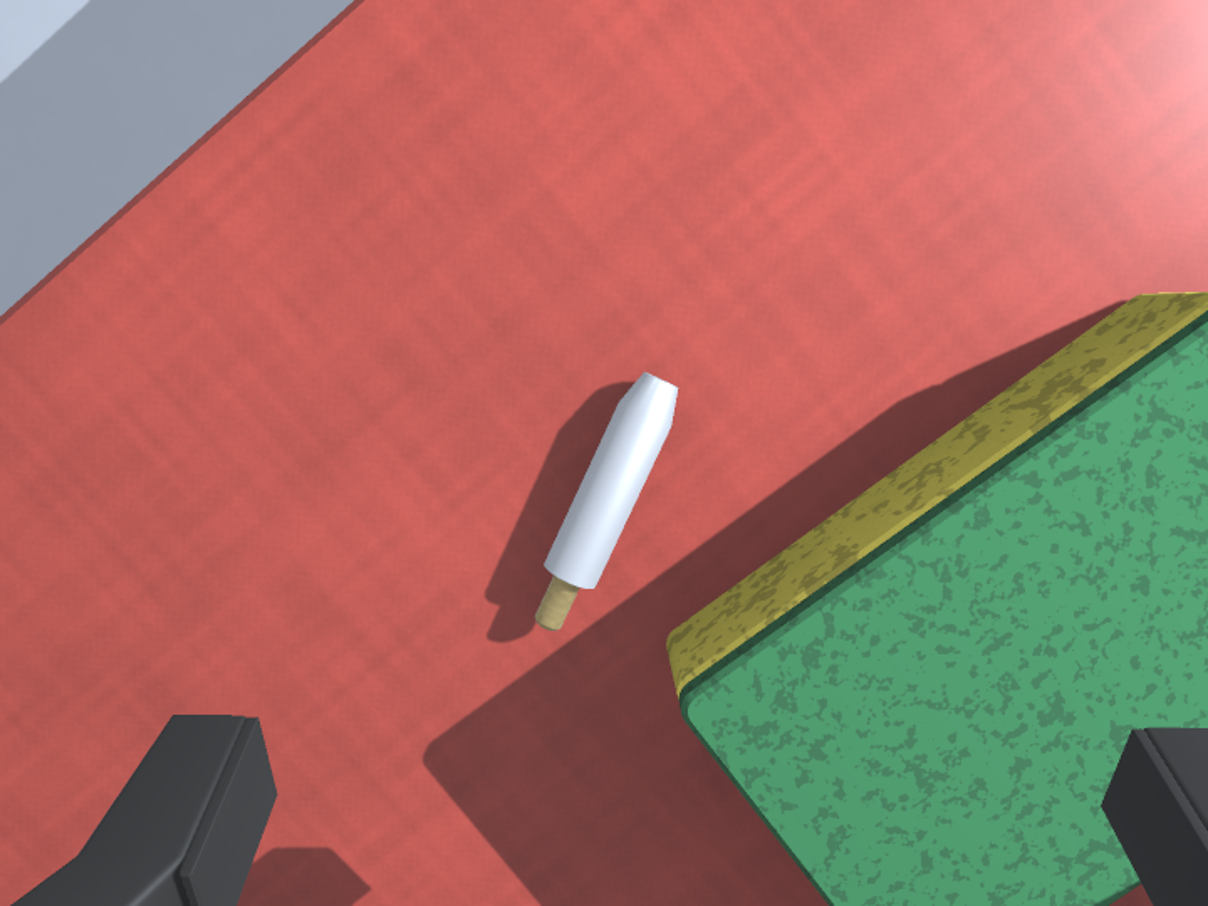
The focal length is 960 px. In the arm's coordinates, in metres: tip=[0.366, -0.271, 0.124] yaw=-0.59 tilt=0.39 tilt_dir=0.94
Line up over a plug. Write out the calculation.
Plug: at (606, 495)
Where the gripper would land: (649, 574)
Offset right in the picture ≈ -0.009 m
Offset up in the picture ≈ 0.018 m
Picture right, in the arm's axes = (cos(yaw), sin(yaw)) = (cos(-0.59), sin(-0.59)) = (0.831, -0.556)
Picture up, in the arm's axes = (-sin(yaw), cos(yaw)) = (0.556, 0.831)
Move = offset right × picture right + offset up × picture up = -0.009 × (0.831, -0.556) + 0.018 × (0.556, 0.831) = (0.003, 0.020) m
Target = tip + move = (0.366, -0.271) + (0.003, 0.020) = (0.369, -0.251) m
Distance to move = √(0.003² + 0.020²) = 0.02022 m
Lined up before moving (within 0.02 m)? 0.02022 ≥ 0.02, so no
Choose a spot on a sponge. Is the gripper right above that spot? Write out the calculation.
Sponge: at (980, 636)
Where the gripper would land: (649, 574)
Offset right in the picture ≈ 0.052 m
Offset up in the picture ≈ 0.000 m
Picture right, in the arm's axes = (cos(yaw), sin(yaw)) = (cos(-0.59), sin(-0.59)) = (0.831, -0.556)
Picture up, in the arm's axes = (-sin(yaw), cos(yaw)) = (0.556, 0.831)
Move = offset right × picture right + offset up × picture up = 0.052 × (0.831, -0.556) + 0.000 × (0.556, 0.831) = (0.043, -0.029) m
Target = tip + move = (0.366, -0.271) + (0.043, -0.029) = (0.409, -0.300) m
Distance to move = √(0.043² + (-0.029)²) = 0.052 m
Lined up (within 0.02 m)? 0.052 ≥ 0.02, so no
